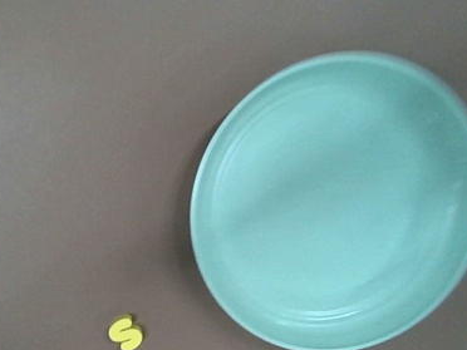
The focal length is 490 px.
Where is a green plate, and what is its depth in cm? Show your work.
Location: (340, 200)
Opposite edges: (228, 314), (451, 92)
Span in the image = sqrt((451 - 228)^2 + (314 - 92)^2) = 315 px
Physical span: about 19.8 cm
Distance from the camera = focal length * physical span / span in the image = 490 * 19.8 / 315 = 30.8 cm
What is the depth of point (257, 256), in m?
0.339
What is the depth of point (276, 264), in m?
0.341
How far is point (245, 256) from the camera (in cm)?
33.7
